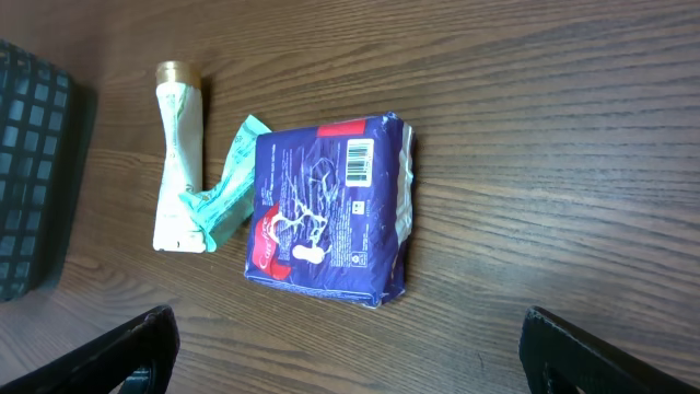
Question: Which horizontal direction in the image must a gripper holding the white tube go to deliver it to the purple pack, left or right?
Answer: Right.

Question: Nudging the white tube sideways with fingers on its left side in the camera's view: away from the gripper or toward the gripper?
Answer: Toward the gripper.

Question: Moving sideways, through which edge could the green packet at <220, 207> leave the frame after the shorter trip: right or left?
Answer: Left.

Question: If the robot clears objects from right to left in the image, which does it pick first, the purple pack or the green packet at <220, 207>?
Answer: The purple pack.

